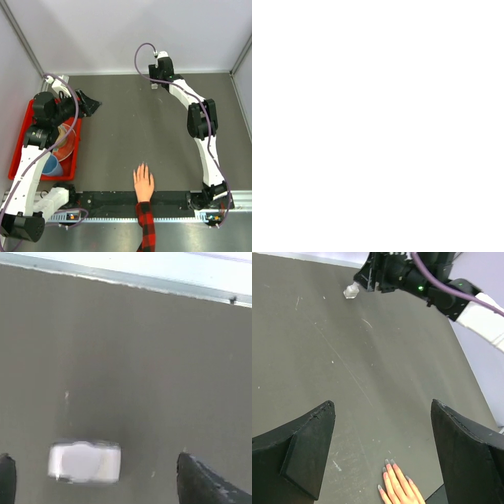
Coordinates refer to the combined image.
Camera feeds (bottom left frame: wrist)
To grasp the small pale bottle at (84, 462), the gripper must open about 0.020 meters.
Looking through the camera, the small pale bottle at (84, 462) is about 0.184 meters away.
